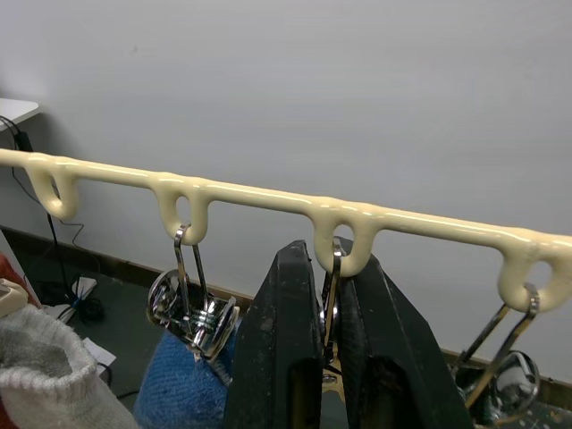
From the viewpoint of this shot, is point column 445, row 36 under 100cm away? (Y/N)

Y.

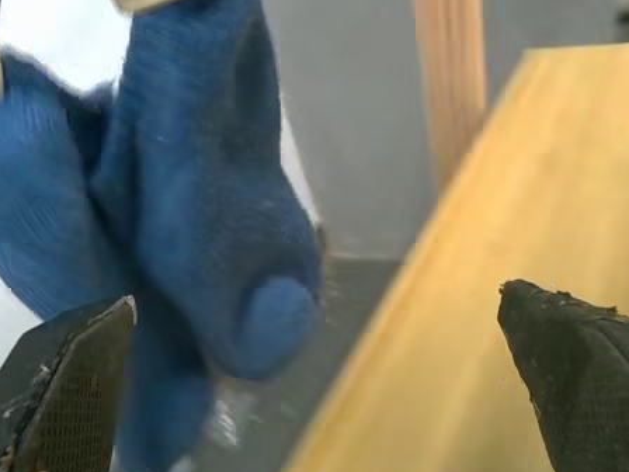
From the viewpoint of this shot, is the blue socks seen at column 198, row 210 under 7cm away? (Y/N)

N.

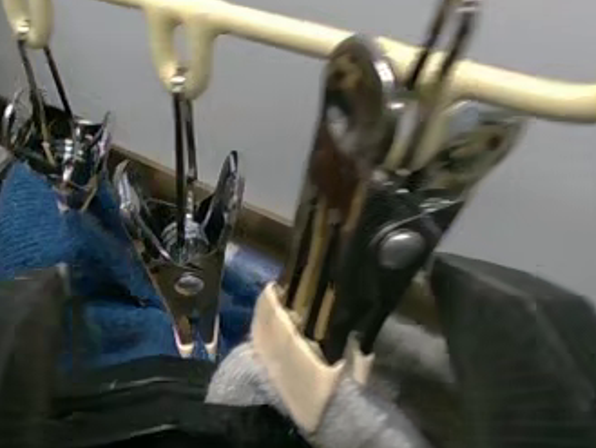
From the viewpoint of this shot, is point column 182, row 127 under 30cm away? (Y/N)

Y.

